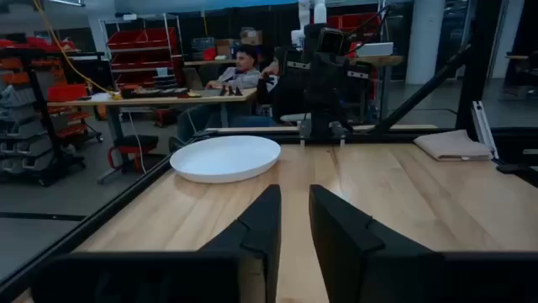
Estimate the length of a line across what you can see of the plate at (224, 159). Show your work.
Actual size ~ 24.8 cm
Edge pixels: (172, 165), (279, 154)
Size in the image = sqrt((279 - 172)**2 + (165 - 154)**2) = 108 px
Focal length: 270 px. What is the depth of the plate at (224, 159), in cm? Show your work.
Distance = focal length * actual size / size in the image = 270 * 24.8 / 108 = 62.0 cm
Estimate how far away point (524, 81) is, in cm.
422.9
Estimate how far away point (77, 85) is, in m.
2.47
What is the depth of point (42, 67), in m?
2.57
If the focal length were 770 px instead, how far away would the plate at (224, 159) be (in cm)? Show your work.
Distance = focal length * actual size / size in the image = 770 * 24.8 / 108 = 176.8 cm
